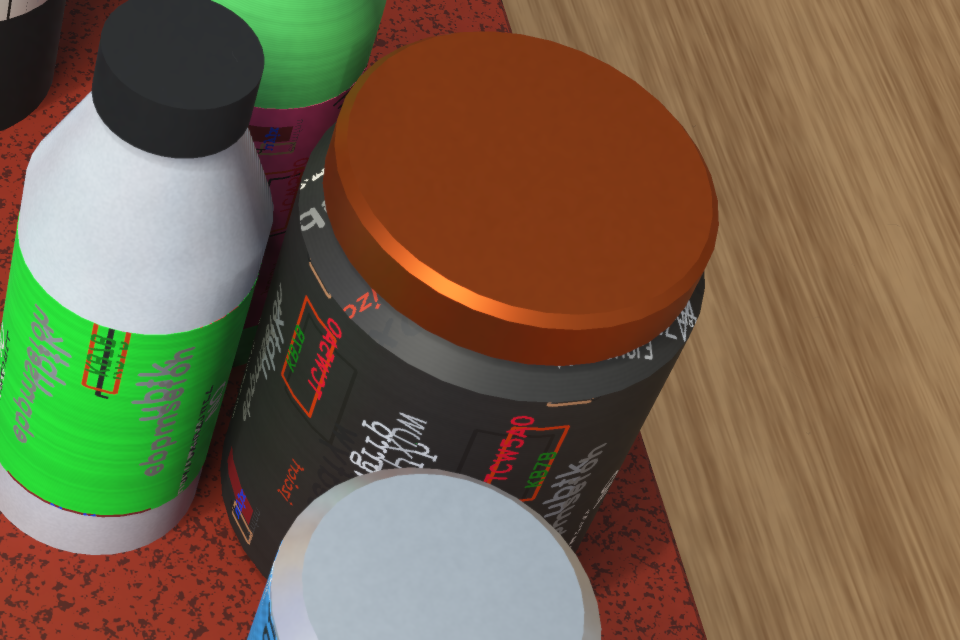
### What's the range from the camera to the jar at (473, 285)? Roughly is fine.
The jar at (473, 285) sits about 0.42 metres away.

### between the surface at (114, 520) and the surface at (774, 197) which is further from camera
The surface at (774, 197) is more distant.

### I'd like to know which is nearer the camera: the surface at (89, 227) or the surface at (369, 544).
The nearer one is the surface at (369, 544).

### please estimate depth for the bottle at (132, 280)
Roughly is fine.
Maybe 0.43 metres.

### For the surface at (752, 399) and the surface at (418, 422), whose distance to the camera is larger?
The surface at (752, 399) is more distant.

### how far away is the bottle at (132, 280) from the jar at (473, 285)
Roughly is fine.
The distance is about 0.07 metres.

### From the camera, how far is the surface at (577, 528)? Roughly is fine.
Its depth is about 0.48 metres.

